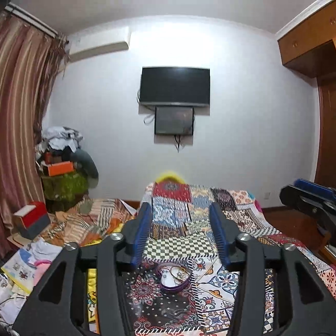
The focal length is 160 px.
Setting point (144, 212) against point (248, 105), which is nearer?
point (144, 212)

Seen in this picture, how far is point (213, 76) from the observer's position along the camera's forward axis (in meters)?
1.496

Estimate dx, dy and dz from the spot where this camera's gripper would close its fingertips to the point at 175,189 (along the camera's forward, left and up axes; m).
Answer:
(0.876, -0.036, -0.105)

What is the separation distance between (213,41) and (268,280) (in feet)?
7.035

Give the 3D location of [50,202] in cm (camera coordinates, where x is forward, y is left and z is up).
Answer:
(141.7, 135.4, -38.7)

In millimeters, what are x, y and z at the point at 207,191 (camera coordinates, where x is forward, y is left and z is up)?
(1030, -259, -155)

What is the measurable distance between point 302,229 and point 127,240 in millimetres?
2155

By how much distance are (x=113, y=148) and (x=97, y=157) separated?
23.4cm

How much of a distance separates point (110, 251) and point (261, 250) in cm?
7.9

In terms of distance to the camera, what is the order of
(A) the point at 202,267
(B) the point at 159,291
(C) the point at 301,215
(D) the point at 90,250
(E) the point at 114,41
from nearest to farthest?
(D) the point at 90,250, (B) the point at 159,291, (A) the point at 202,267, (E) the point at 114,41, (C) the point at 301,215

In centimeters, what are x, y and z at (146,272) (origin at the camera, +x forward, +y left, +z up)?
(39.3, 7.1, -30.7)

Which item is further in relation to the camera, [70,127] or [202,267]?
[70,127]

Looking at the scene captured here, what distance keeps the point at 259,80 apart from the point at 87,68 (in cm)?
213.3

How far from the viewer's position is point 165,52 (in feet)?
4.791

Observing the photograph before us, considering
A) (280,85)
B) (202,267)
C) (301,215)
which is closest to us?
(202,267)

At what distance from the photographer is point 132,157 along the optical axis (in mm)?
1729

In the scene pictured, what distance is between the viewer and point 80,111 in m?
1.635

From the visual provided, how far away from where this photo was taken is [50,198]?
1.383m

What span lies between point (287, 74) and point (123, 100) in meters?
2.149

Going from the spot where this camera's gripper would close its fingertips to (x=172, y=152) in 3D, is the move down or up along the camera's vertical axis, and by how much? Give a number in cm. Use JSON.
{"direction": "up", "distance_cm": 20.7}

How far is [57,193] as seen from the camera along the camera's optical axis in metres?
1.367

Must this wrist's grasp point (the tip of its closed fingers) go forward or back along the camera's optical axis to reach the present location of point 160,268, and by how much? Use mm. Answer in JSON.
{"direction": "forward", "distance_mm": 269}

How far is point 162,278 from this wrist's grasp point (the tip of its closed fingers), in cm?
34.2

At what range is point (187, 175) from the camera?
1.750 metres

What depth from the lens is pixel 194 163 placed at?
1714 mm

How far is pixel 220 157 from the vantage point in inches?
66.26

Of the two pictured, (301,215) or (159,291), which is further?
(301,215)
